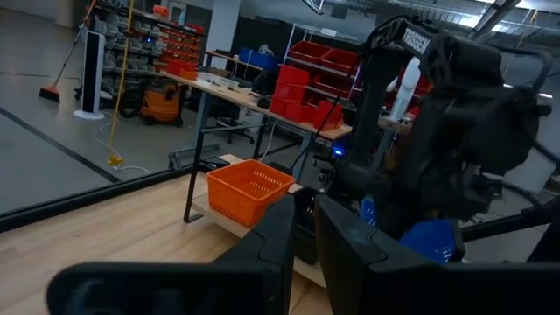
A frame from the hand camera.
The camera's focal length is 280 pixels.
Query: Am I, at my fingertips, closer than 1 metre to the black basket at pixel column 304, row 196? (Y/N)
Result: Y
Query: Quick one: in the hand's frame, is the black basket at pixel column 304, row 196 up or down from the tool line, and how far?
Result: 19.7 cm down
